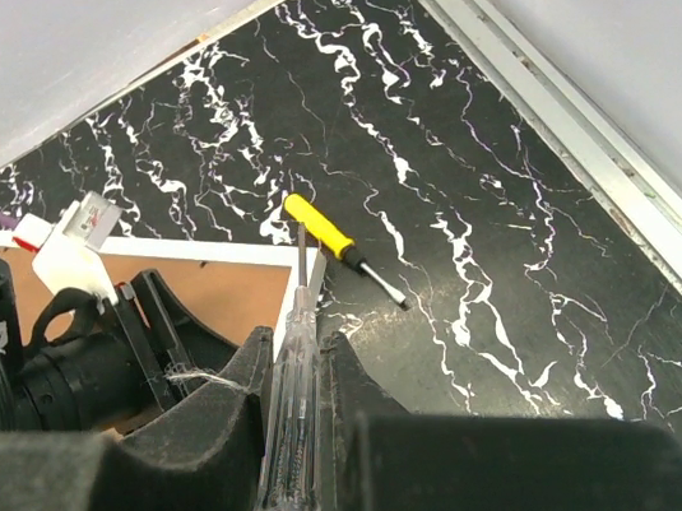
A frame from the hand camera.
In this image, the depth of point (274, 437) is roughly 10.7 cm.
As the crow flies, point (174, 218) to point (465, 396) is 32.9 cm.
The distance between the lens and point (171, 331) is 32.3 cm.
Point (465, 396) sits 38.7 cm from the camera.
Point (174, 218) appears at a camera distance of 54.7 cm.
